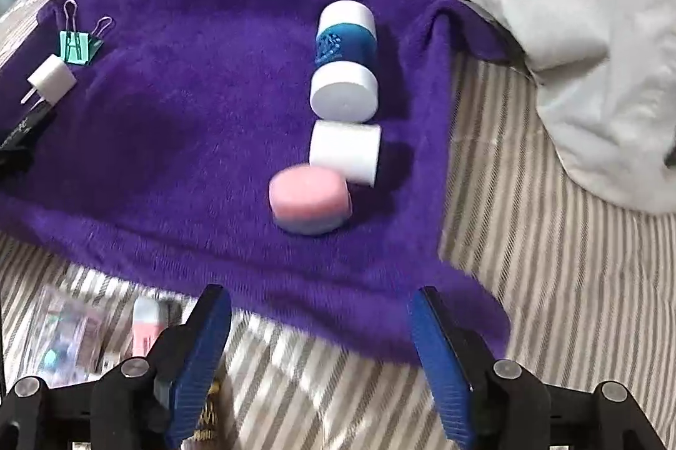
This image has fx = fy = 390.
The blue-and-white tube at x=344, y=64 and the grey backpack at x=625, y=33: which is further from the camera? blue-and-white tube
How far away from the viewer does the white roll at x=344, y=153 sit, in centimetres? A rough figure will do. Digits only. 18
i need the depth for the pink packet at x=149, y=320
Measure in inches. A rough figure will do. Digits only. 6
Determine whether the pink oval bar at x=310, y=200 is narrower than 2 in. yep
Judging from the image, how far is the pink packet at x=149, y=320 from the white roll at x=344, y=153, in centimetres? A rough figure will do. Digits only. 12
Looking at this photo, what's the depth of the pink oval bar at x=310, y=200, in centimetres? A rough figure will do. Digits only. 16
